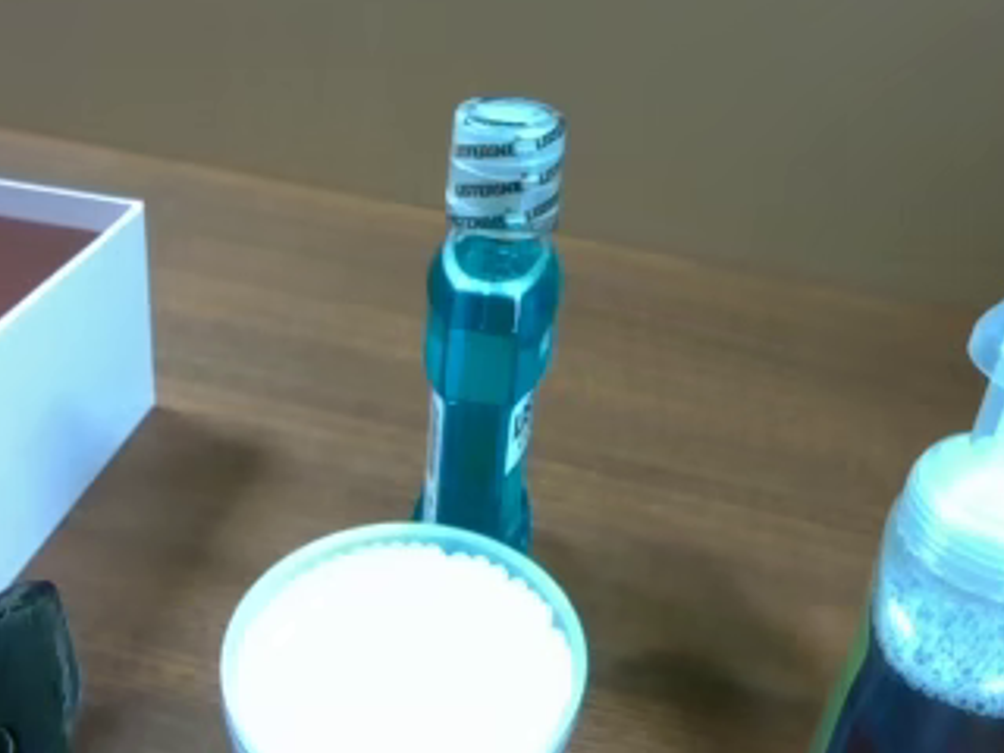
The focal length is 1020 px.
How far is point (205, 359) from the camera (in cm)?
46.0
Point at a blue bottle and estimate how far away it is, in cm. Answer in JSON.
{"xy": [494, 268], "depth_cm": 27.5}
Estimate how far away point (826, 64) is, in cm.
57.8
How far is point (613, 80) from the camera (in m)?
0.599
